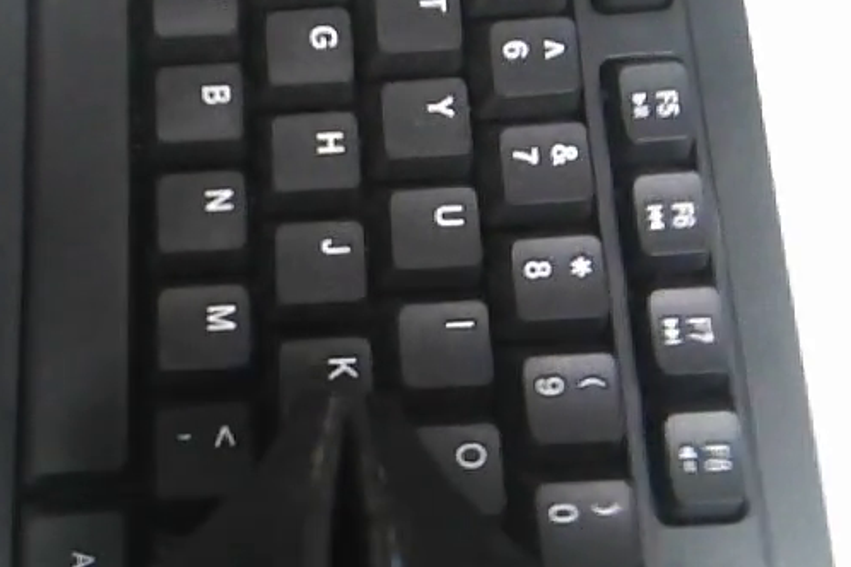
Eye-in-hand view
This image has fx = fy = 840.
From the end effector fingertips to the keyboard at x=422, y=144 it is 2.3 in.
